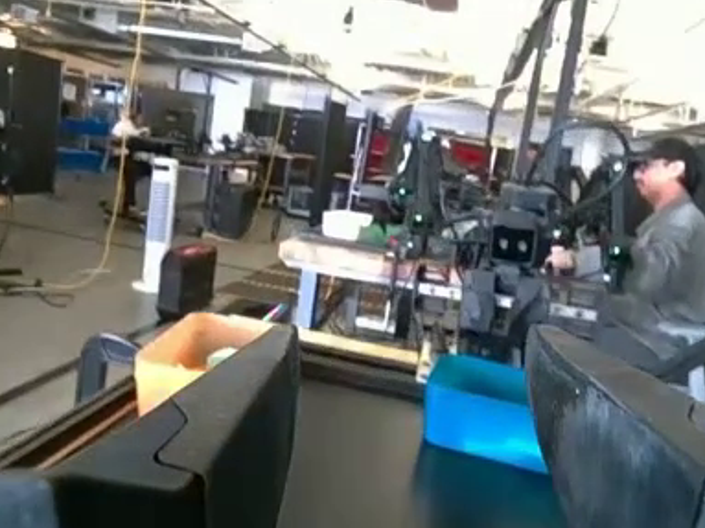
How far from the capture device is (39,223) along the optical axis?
16.857ft

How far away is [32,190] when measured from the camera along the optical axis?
15.168ft

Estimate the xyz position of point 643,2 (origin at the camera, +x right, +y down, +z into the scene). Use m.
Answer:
(2.017, -1.814, 4.027)

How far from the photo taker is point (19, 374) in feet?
8.76

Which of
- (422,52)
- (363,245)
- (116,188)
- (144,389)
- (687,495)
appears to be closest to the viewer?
(687,495)

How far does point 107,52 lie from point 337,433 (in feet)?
16.88

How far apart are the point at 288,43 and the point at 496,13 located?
164.4 cm

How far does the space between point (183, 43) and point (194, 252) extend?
205.3 centimetres

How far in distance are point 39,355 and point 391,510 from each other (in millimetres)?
2871

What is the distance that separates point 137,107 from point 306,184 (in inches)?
61.64

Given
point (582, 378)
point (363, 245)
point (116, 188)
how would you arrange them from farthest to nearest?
point (116, 188)
point (363, 245)
point (582, 378)

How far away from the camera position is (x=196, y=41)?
192.72 inches

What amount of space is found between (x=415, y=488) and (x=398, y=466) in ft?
0.12

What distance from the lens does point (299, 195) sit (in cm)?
509.7

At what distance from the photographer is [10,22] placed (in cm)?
477.0

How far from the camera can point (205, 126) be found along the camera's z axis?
16.402 ft

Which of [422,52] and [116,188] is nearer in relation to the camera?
[422,52]

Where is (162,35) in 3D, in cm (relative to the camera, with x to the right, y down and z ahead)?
(-156.0, -188.0, 488.1)

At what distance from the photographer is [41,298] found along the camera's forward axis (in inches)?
145.81

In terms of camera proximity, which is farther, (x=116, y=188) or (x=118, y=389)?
(x=116, y=188)

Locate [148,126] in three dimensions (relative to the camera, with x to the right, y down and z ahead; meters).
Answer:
(-1.721, -1.165, 5.024)

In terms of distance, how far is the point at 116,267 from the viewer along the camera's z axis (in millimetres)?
4648

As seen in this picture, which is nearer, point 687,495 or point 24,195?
point 687,495
